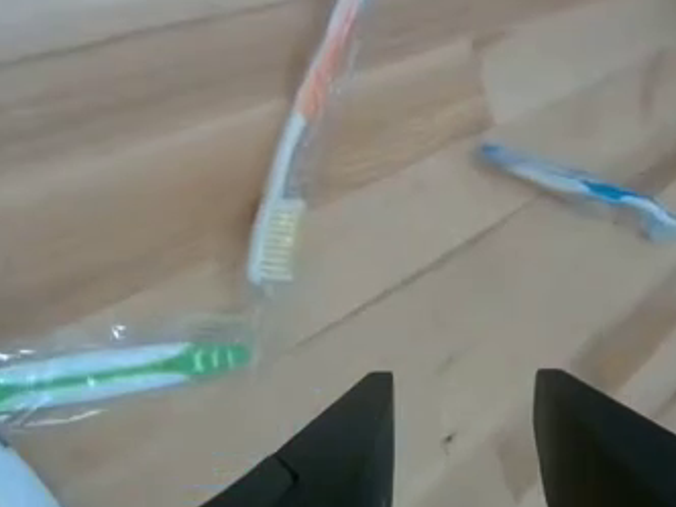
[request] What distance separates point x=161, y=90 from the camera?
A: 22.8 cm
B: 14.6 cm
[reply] A
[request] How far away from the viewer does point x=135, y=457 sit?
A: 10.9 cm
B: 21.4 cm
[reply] B
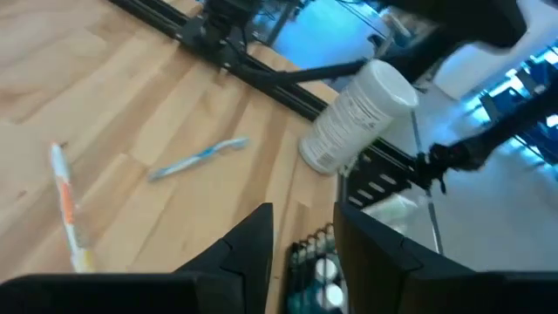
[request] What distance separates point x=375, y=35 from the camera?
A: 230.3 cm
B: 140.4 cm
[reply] A
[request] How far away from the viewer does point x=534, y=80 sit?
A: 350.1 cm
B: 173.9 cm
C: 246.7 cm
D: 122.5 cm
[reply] A
